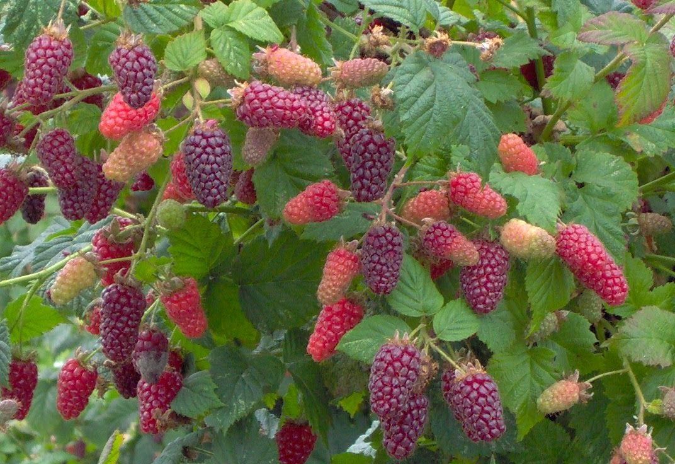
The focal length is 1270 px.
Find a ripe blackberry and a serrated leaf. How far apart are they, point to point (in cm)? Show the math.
Ripe blackberry: at (208, 162), depth: about 54.8 cm
Serrated leaf: at (371, 336), depth: about 57.6 cm
Gap in the image plane: about 10.5 cm
Depth gap = 57.6 - 54.8 = 2.8 cm
Total distance = sqrt(gap in the image plane^2 + depth gap^2) = sqrt(10.5^2 + 2.8^2) = 10.9 cm
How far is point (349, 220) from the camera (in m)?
0.610
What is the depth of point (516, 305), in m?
0.635
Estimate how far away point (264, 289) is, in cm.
68.0
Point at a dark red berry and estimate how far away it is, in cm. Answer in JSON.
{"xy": [120, 320], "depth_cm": 60.0}
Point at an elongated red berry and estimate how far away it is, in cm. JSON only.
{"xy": [591, 263], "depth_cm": 58.1}
